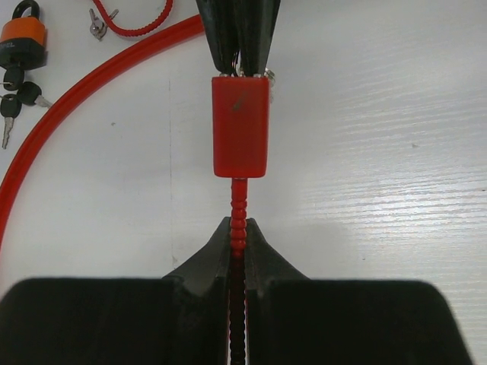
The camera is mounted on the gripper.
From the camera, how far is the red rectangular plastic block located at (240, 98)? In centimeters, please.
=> From the lens, the red rectangular plastic block located at (240, 98) is about 8.8 centimeters away.
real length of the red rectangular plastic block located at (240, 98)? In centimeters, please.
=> In the real world, the longest dimension of the red rectangular plastic block located at (240, 98) is about 3.0 centimeters.
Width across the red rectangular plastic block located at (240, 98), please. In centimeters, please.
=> The red rectangular plastic block located at (240, 98) measures 1.7 centimeters across.
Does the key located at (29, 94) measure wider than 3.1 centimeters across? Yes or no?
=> no
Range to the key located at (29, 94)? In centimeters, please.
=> In this image, the depth of the key located at (29, 94) is roughly 28.1 centimeters.
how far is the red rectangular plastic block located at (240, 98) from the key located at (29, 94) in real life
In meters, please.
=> The 3D distance between the key located at (29, 94) and the red rectangular plastic block located at (240, 98) comes to 0.289 meters.
